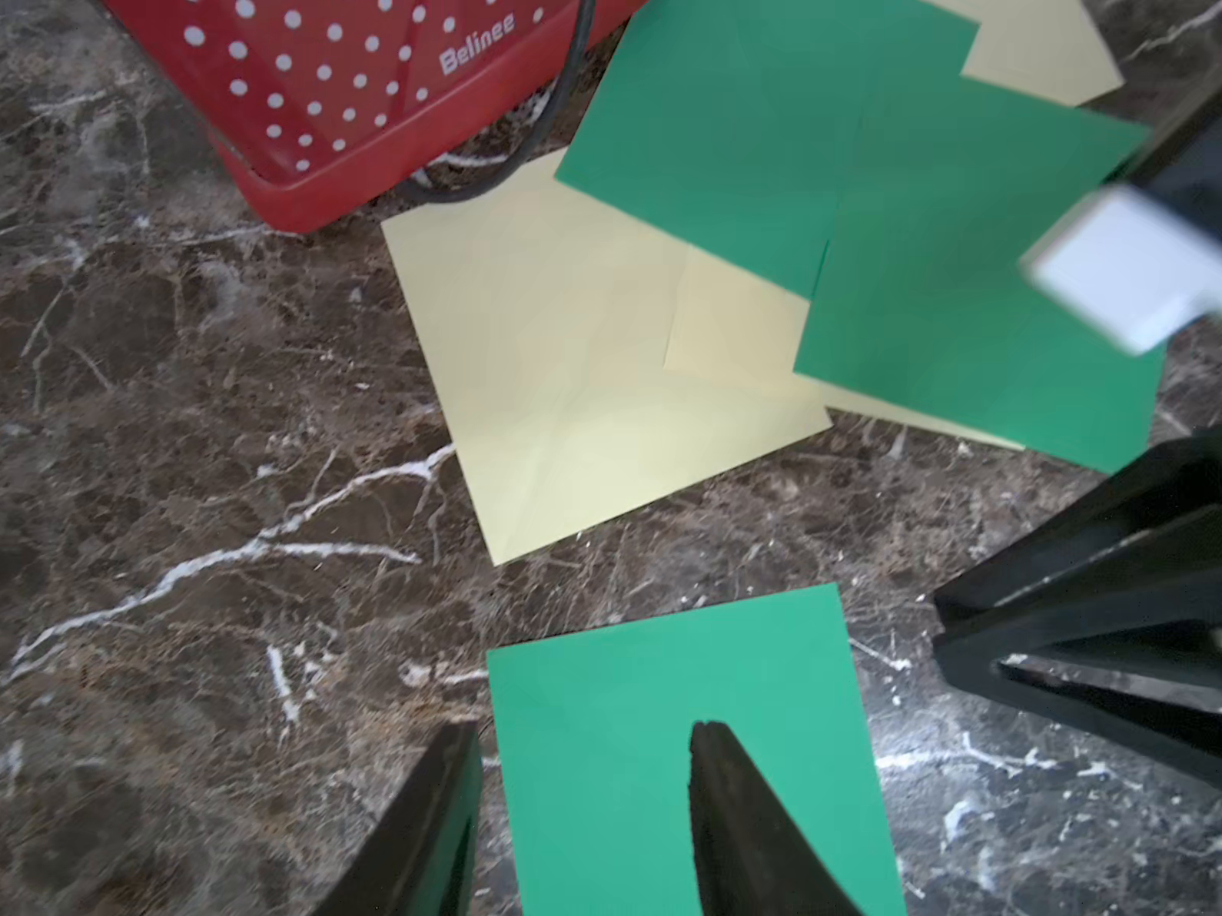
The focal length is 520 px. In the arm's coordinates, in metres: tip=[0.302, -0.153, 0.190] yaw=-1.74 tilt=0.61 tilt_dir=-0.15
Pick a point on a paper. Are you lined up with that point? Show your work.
Paper: pixel (539, 280)
Spot straight below the gripper: (590, 606)
Error right in the picture ≈ -0.027 m
Error up in the picture ≈ 0.170 m
Picture right, in the arm's axes = (cos(yaw), sin(yaw)) = (cos(-1.74), sin(-1.74)) = (-0.168, -0.986)
Picture up, in the arm's axes = (-sin(yaw), cos(yaw)) = (0.986, -0.168)
Move = error right × picture right + error up × picture up = -0.027 × (-0.168, -0.986) + 0.170 × (0.986, -0.168) = (0.172, -0.002) m
New position = tip + move = (0.302, -0.153) + (0.172, -0.002) = (0.474, -0.155) m
Length of the move = √(0.172² + (-0.002)²) = 0.172 m
Lined up (within 0.02 m)? 0.172 ≥ 0.02, so no
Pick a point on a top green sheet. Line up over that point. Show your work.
Top green sheet: pixel (714, 139)
Spot straight below the gripper: (590, 606)
Error right in the picture ≈ 0.075 m
Error up in the picture ≈ 0.248 m
Picture right, in the arm's axes = (cos(yaw), sin(yaw)) = (cos(-1.74), sin(-1.74)) = (-0.168, -0.986)
Picture up, in the arm's axes = (-sin(yaw), cos(yaw)) = (0.986, -0.168)
Move = error right × picture right + error up × picture up = 0.075 × (-0.168, -0.986) + 0.248 × (0.986, -0.168) = (0.232, -0.116) m
New position = tip + move = (0.302, -0.153) + (0.232, -0.116) = (0.534, -0.269) m
Length of the move = √(0.232² + (-0.116)²) = 0.259 m
Lined up before the move (within 0.02 m)? 0.259 ≥ 0.02, so no
